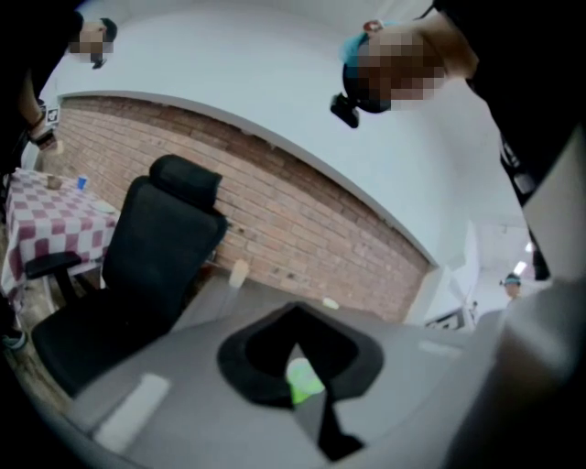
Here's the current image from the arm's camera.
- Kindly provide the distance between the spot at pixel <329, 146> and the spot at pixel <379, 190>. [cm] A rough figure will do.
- Roughly 37 cm
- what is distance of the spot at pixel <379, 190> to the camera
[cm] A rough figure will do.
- Roughly 68 cm
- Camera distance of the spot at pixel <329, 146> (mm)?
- Roughly 580 mm
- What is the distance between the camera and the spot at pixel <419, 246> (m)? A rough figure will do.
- Roughly 0.91 m
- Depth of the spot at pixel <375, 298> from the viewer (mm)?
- Roughly 932 mm
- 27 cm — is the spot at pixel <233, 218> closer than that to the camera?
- No
